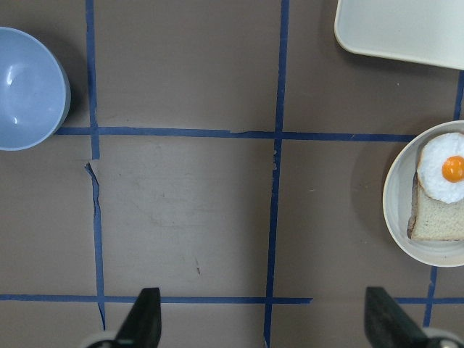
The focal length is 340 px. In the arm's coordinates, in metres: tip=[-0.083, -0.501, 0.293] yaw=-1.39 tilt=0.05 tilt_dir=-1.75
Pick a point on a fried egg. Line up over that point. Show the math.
Fried egg: pixel (440, 167)
Where the gripper would land: (235, 189)
Error right in the image ≈ 0.265 m
Error up in the image ≈ 0.027 m
Image right, in the arm's axes = (cos(yaw), sin(yaw)) = (cos(-1.39), sin(-1.39)) = (0.180, -0.984)
Image up, in the arm's axes = (-sin(yaw), cos(yaw)) = (0.984, 0.180)
Move = error right · image right + error up · image up = 0.265 · (0.180, -0.984) + 0.027 · (0.984, 0.180) = (0.074, -0.256) m
Target = tip + move = (-0.083, -0.501) + (0.074, -0.256) = (-0.009, -0.757) m
Length of the move = √(0.074² + (-0.256)²) = 0.266 m
Lined up before the move (within 0.02 m)? 0.266 ≥ 0.02, so no
